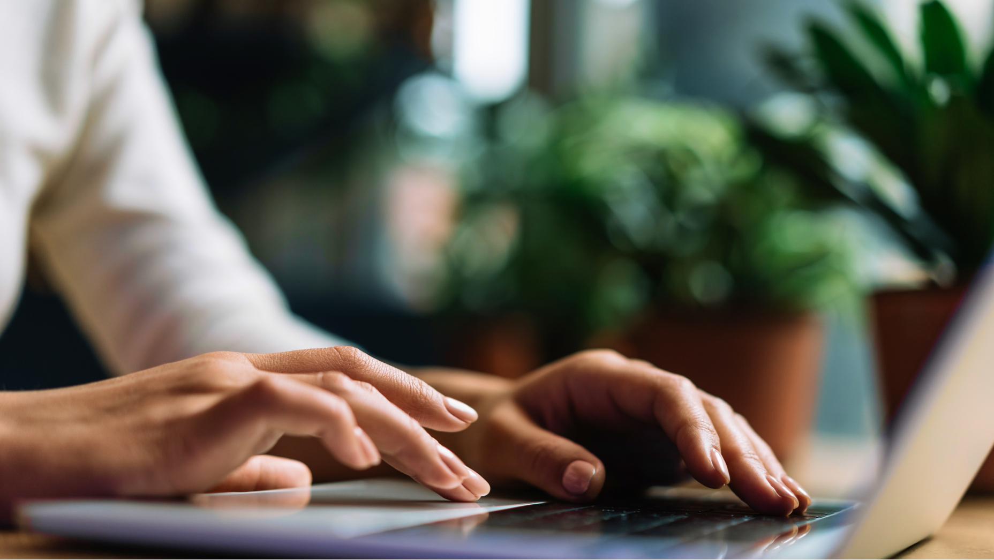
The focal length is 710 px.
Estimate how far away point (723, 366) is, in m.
0.90
